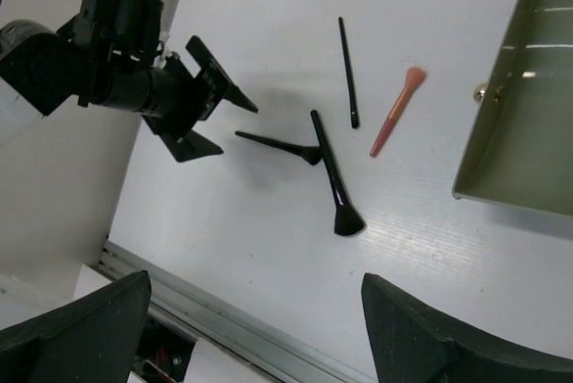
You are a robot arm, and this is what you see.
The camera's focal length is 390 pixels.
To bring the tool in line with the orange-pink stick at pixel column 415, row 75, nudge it right.
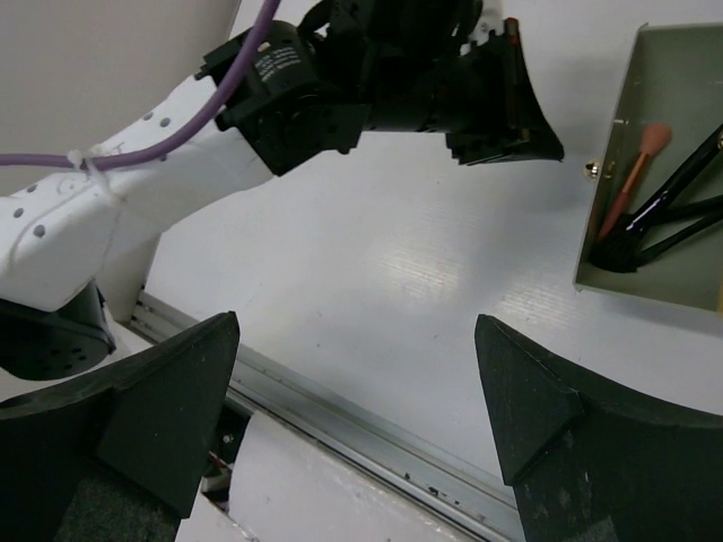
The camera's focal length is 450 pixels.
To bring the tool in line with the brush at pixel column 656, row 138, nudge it right.
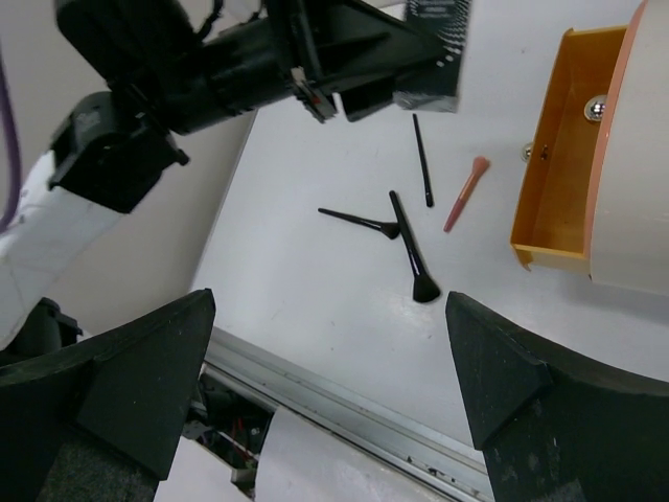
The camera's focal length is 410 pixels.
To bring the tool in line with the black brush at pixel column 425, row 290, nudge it right.
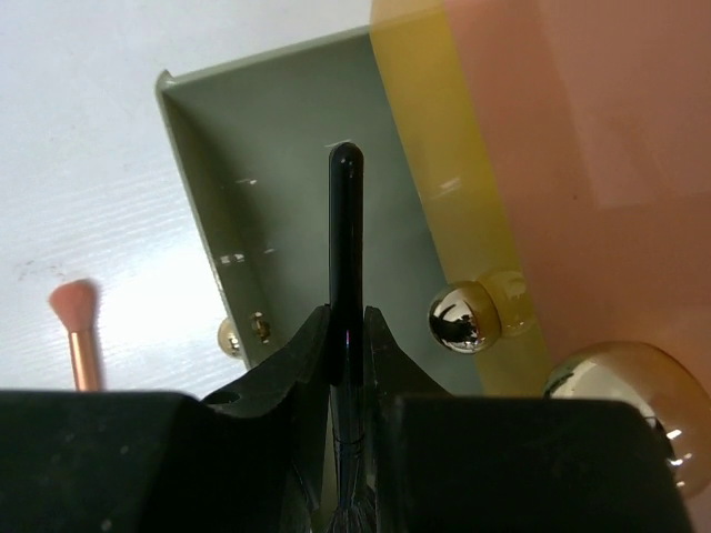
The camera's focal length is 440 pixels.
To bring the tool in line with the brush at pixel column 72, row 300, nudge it left.
